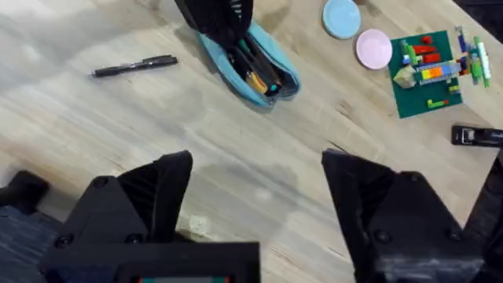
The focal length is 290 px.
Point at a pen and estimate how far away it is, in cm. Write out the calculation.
Position in the image: (159, 61)
Endpoints: (92, 75), (176, 58)
Span in pixels = √((176 - 92)² + (75 - 58)²) = 86 px
Physical span ≈ 13.3 cm
Distance = focal length × physical span / span in pixels = 290 × 13.3 / 86 = 44.8 cm
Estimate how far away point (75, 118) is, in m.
0.452
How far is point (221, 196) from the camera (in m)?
0.500
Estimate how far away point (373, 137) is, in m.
0.570
